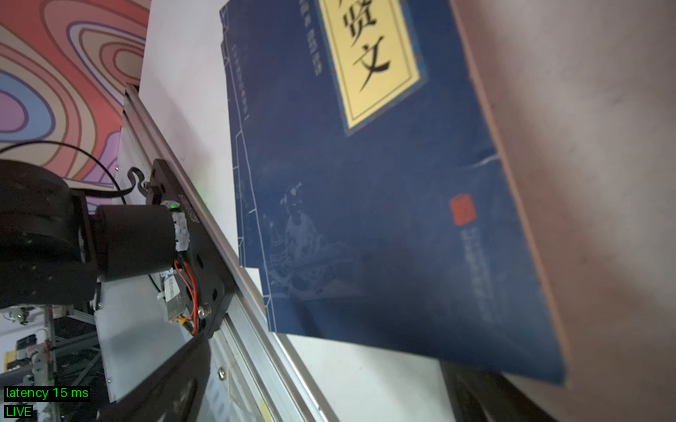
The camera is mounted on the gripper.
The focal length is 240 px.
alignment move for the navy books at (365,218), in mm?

right 15 and up 43

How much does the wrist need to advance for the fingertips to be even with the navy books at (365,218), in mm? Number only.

20

